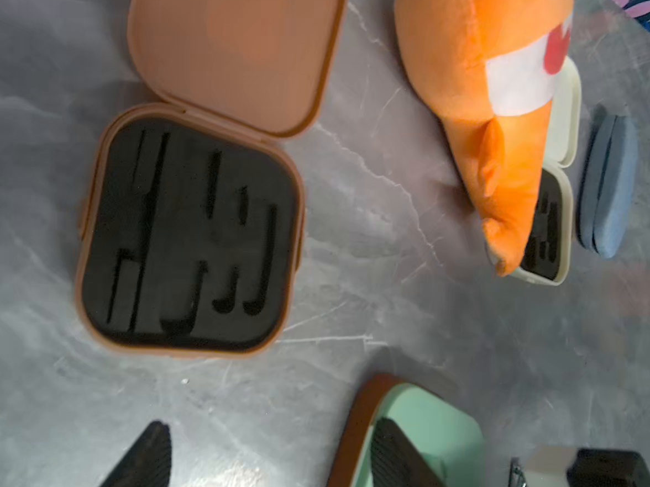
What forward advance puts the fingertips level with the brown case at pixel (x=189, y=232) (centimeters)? ~10.1 centimeters.
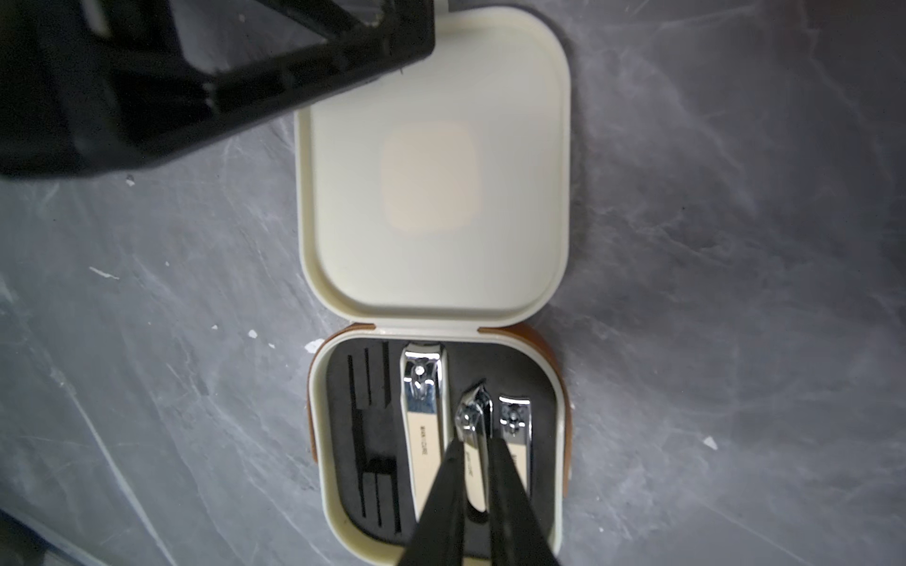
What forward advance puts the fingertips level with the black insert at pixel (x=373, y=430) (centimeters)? ~3.5 centimeters.
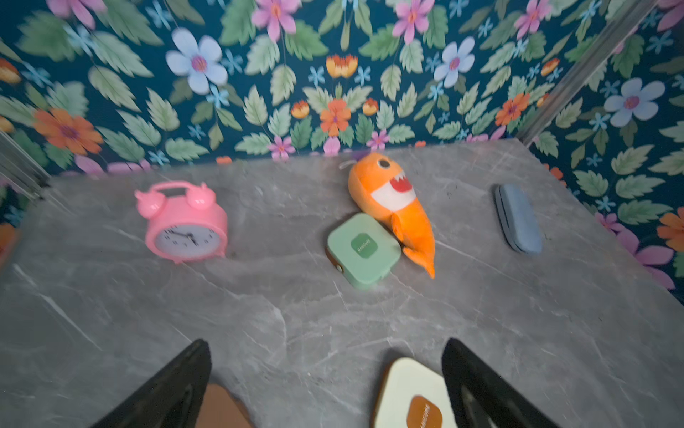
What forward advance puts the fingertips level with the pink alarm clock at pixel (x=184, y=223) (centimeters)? ~21.5 centimeters.
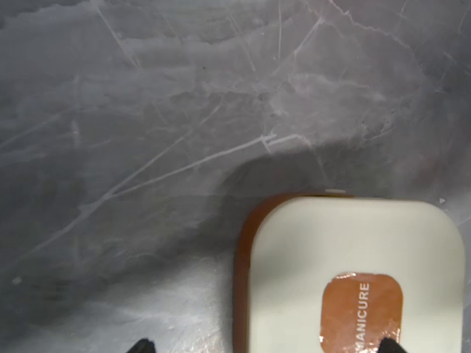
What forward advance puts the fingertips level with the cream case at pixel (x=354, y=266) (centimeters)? ~3.3 centimeters.
